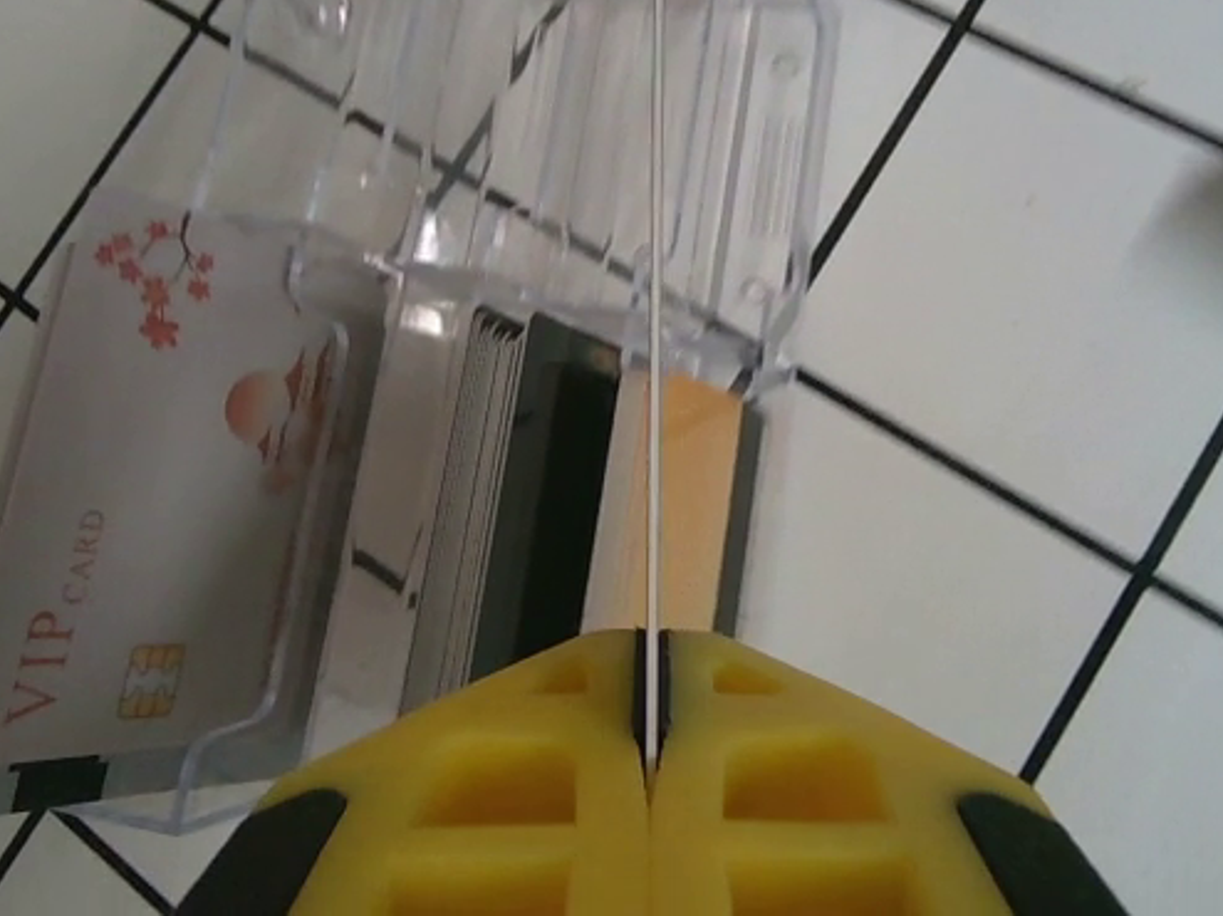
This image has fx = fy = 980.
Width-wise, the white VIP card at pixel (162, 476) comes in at 0.05 m.
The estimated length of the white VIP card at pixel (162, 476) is 0.09 m.
